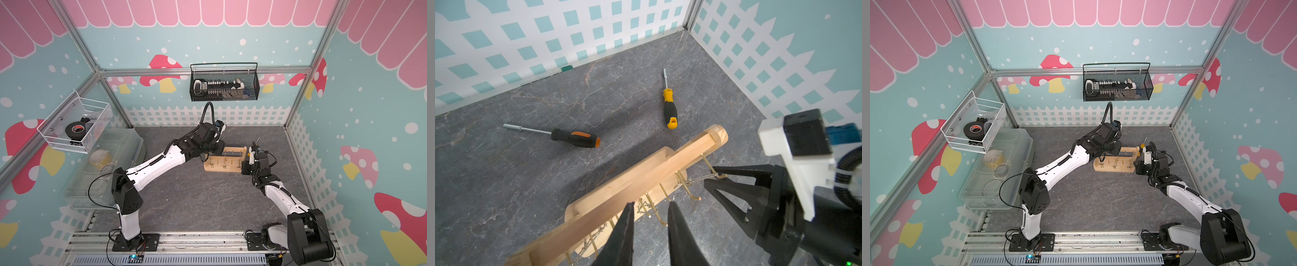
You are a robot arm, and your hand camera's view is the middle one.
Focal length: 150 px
Operator: Operator question: is the yellow-and-black screwdriver at x=670, y=107 to the gripper's left in this view? (yes/no)
Robot: No
Operator: Would the hand remain short of the yellow-and-black screwdriver at x=670, y=107 following a 510 mm forward move along its axis? (yes/no)
Robot: No
